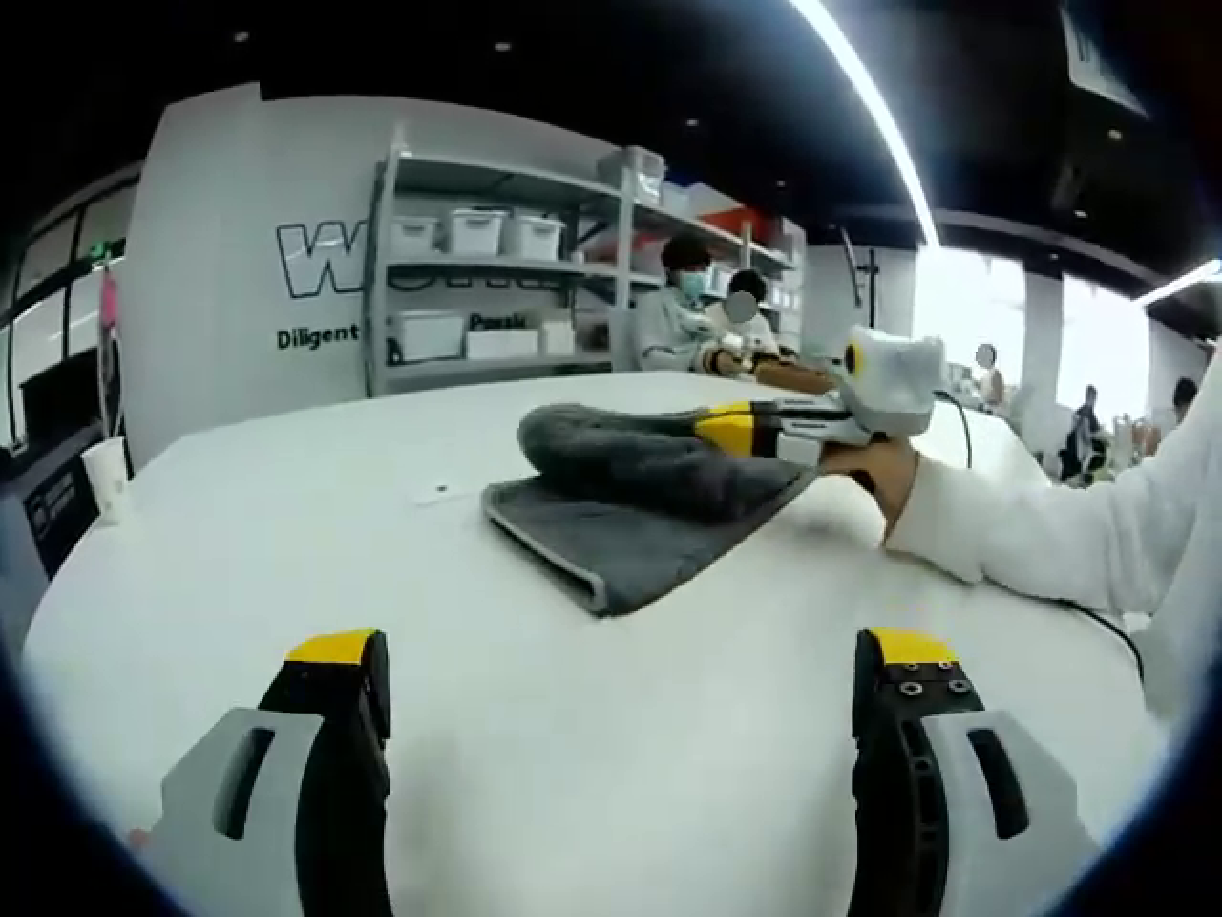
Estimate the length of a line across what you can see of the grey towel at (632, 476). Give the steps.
Physical size ≈ 16.1 cm
Edges: (558, 405), (717, 557)
Apparent size = √((717 - 558)² + (557 - 405)²) = 220 px
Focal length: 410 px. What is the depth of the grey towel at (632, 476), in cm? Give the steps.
Distance from the camera = focal length · physical size / apparent size = 410 · 16.1 / 220 = 30.0 cm
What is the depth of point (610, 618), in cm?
20.0
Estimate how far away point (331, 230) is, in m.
1.666
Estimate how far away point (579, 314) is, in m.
2.974
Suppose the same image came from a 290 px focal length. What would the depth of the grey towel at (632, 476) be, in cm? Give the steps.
Distance from the camera = focal length · physical size / apparent size = 290 · 16.1 / 220 = 21.2 cm
